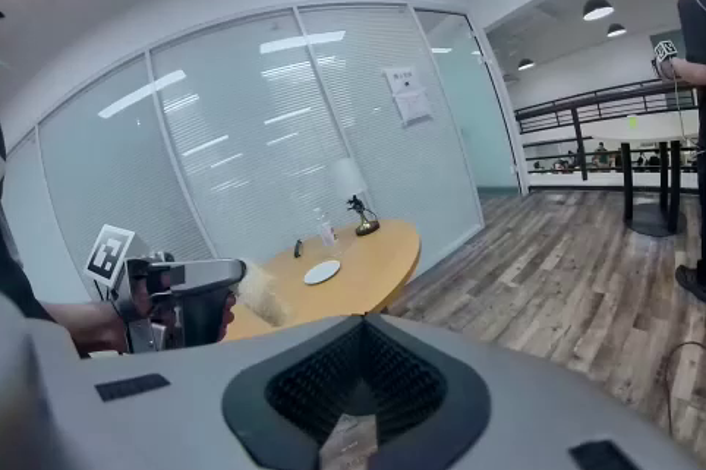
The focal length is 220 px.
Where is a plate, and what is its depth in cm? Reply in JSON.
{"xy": [322, 271], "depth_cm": 83.5}
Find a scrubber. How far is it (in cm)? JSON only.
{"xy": [259, 305], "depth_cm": 18.3}
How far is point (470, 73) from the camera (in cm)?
220.1
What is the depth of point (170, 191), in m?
1.103
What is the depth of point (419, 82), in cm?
178.8
